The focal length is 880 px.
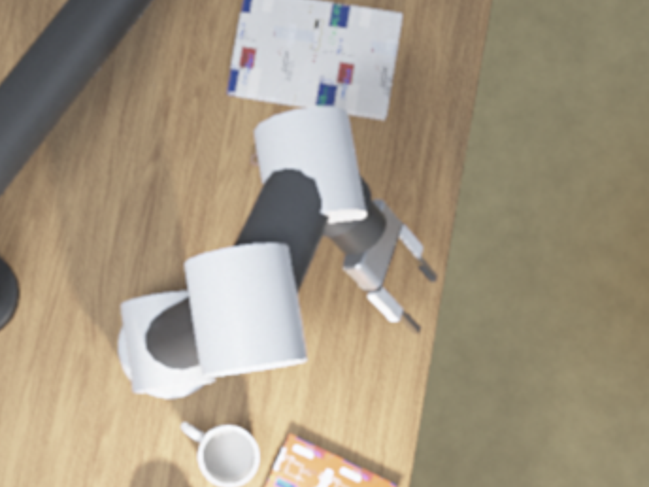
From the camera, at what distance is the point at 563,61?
2.377m

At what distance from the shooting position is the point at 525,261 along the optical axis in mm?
2271

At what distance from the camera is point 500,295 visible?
224.8 cm

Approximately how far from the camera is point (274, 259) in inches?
34.76

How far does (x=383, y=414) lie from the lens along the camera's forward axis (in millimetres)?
1273

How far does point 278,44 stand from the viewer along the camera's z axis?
1340 mm

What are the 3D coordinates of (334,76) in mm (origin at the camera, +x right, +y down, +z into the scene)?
(12, -245, 1342)

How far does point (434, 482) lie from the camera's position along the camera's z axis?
2145mm

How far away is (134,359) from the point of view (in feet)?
3.671

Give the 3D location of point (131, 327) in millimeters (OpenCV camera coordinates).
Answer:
(-251, 109, 1124)

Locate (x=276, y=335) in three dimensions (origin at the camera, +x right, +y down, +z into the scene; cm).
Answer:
(-4.8, 9.0, 86.5)

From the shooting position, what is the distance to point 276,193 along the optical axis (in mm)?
962
